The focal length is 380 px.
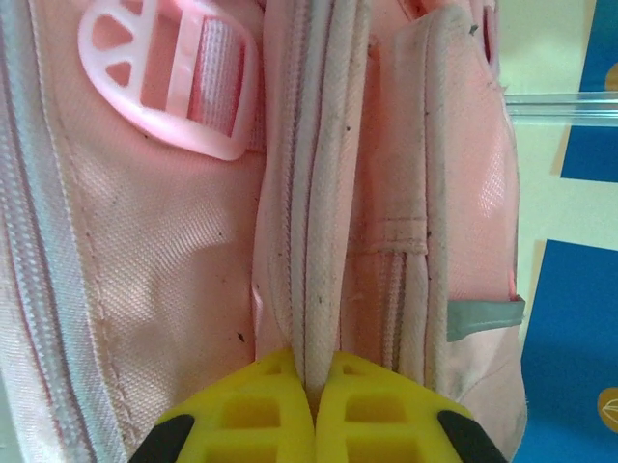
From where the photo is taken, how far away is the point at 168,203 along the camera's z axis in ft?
0.292

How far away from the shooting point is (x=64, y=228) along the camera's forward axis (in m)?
0.073

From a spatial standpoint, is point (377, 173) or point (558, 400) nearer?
point (377, 173)

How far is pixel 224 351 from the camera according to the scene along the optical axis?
9.9 cm

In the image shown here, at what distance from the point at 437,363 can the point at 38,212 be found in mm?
94

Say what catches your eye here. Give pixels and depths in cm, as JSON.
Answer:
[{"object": "glossy plastic buckle", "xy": [169, 82], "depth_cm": 8.2}]

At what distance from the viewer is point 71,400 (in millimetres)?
79

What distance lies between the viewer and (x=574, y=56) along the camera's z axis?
548mm

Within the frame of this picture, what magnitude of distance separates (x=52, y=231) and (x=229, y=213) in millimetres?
39

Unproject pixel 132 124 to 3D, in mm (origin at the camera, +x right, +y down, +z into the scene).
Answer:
(-39, -23, 82)

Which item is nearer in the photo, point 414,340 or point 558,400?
point 414,340

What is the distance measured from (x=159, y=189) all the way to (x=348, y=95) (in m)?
0.047

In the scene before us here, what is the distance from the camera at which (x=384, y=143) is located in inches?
3.95

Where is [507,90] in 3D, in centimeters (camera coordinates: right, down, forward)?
(34.6, -24.6, 65.8)

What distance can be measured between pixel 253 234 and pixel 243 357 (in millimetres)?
33

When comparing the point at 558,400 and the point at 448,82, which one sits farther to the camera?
the point at 558,400

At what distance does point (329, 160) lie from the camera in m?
0.075

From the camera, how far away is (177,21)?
83mm
